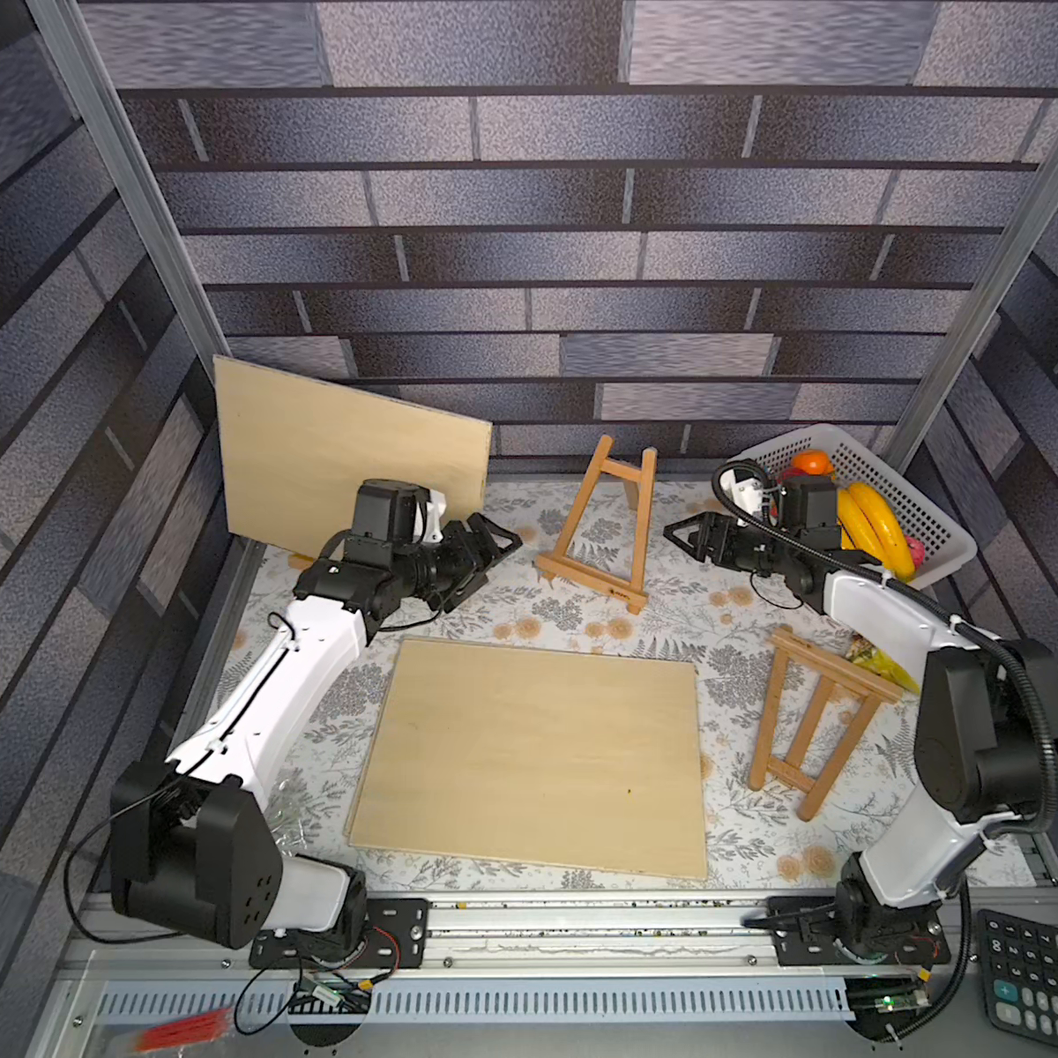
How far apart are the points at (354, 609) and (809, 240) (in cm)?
82.9
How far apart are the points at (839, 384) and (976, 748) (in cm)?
79.1
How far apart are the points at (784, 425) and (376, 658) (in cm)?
83.7
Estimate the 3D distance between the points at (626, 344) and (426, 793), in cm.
90.6
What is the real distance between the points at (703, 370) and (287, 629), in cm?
83.3
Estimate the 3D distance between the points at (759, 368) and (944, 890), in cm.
80.1
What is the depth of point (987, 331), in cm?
98.5
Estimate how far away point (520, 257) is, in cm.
94.6
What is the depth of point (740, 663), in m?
0.987
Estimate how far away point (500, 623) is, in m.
1.035
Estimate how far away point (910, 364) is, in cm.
108.8
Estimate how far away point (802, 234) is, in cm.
92.2
